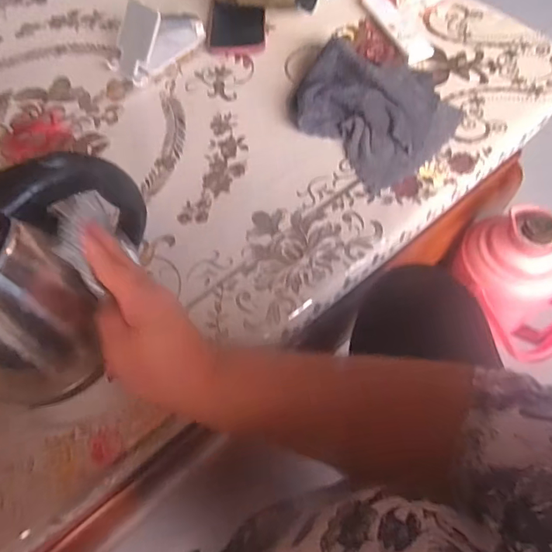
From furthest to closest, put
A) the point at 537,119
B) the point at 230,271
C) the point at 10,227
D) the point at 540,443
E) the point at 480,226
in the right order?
the point at 480,226 → the point at 537,119 → the point at 230,271 → the point at 10,227 → the point at 540,443

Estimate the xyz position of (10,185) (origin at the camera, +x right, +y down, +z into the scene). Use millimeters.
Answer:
(-185, -63, 311)

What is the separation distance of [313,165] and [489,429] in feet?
1.107

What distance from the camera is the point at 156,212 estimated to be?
0.514m

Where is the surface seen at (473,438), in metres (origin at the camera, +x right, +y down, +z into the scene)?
(0.123, 0.100, 0.308)

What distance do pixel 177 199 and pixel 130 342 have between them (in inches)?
9.39

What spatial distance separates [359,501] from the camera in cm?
28.3

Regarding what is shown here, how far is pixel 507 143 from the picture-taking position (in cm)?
56.3

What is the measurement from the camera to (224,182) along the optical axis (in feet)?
1.738

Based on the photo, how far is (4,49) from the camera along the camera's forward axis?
650 mm

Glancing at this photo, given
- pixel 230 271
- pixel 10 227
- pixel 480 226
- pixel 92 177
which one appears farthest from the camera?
pixel 480 226

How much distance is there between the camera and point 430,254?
0.755m

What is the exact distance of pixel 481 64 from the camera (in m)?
0.609

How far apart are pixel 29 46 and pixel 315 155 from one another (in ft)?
1.536

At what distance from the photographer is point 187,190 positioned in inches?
20.68

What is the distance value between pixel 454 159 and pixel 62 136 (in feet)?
1.564

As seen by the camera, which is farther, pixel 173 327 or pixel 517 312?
pixel 517 312

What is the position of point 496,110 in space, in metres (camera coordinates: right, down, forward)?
(0.267, -0.202, 0.571)

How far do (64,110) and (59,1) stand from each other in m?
0.252

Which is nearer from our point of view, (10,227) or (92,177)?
(10,227)

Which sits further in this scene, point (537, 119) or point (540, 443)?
point (537, 119)

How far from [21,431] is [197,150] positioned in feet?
1.134

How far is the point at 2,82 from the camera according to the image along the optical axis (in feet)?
2.025
